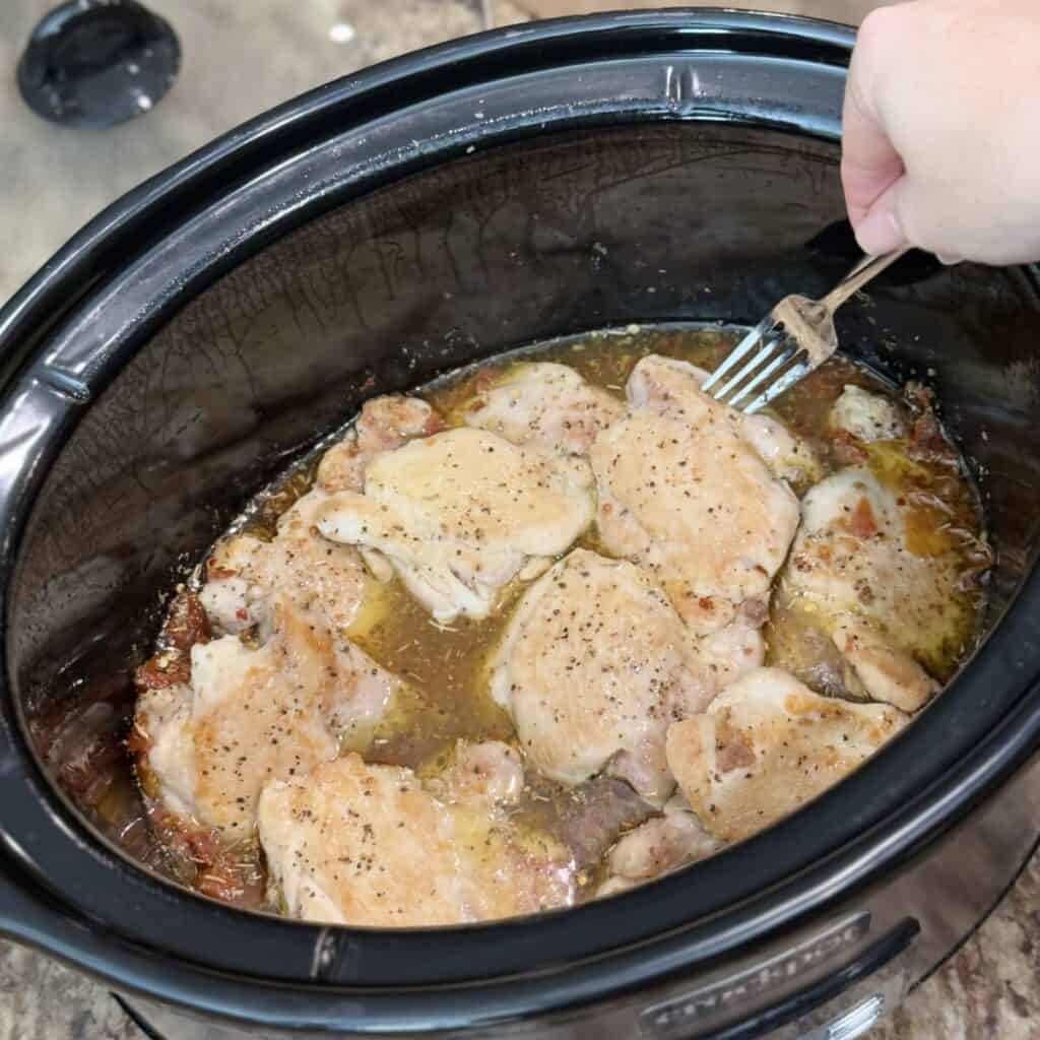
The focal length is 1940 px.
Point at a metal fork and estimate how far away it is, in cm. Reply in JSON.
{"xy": [788, 342], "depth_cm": 62.8}
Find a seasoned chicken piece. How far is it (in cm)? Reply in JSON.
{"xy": [399, 854], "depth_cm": 54.3}
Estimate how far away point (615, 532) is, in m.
0.61
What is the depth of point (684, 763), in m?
0.55
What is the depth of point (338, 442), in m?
0.67
